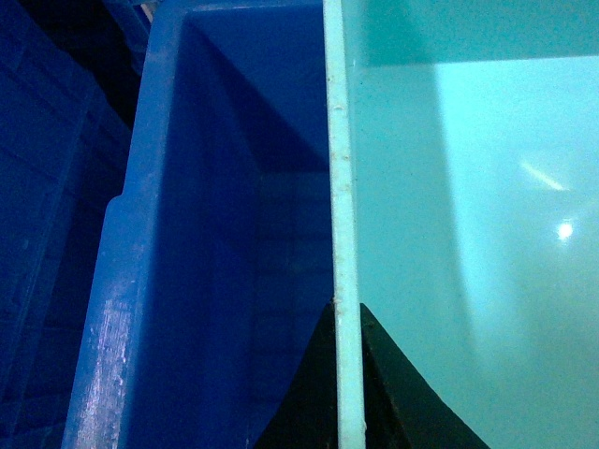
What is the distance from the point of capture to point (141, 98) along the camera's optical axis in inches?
7.00

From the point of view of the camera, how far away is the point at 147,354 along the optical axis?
0.469 feet

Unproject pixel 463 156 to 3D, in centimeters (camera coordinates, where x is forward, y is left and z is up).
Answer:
(17.2, -7.1, 3.4)

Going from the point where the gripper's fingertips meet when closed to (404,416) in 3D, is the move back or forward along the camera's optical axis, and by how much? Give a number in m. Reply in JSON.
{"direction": "back", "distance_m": 0.035}

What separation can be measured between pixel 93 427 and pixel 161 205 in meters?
0.09

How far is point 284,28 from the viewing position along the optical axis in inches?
7.85

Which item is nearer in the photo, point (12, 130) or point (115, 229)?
point (115, 229)

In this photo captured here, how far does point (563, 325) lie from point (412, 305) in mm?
64

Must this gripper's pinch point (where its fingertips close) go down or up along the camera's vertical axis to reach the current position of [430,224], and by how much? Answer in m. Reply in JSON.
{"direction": "up", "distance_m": 0.026}

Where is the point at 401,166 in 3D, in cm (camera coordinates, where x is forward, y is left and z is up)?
(17.1, -4.2, 3.0)

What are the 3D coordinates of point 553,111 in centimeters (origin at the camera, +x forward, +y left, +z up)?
(17.5, -11.4, 5.6)

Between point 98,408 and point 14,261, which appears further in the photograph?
point 14,261

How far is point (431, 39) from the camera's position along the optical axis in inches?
6.70

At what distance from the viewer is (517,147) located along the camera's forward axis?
172 mm

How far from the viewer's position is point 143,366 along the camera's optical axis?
0.14m

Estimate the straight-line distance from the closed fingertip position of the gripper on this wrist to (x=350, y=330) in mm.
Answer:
29

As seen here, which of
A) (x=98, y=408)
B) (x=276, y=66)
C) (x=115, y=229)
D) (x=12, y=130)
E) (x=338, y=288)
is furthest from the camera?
(x=12, y=130)

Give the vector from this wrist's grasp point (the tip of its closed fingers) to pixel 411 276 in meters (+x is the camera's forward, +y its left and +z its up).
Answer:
(0.060, -0.035, 0.004)

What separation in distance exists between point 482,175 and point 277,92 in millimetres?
136

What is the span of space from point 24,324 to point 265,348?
221 mm

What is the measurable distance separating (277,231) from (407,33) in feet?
0.61

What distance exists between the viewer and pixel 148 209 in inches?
6.12

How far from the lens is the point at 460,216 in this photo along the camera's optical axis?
167 millimetres

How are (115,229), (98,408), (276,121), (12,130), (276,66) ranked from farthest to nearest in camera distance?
(12,130), (276,121), (276,66), (115,229), (98,408)

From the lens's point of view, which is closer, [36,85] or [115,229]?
[115,229]

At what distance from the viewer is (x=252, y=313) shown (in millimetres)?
293

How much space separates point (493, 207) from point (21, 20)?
40.5 centimetres
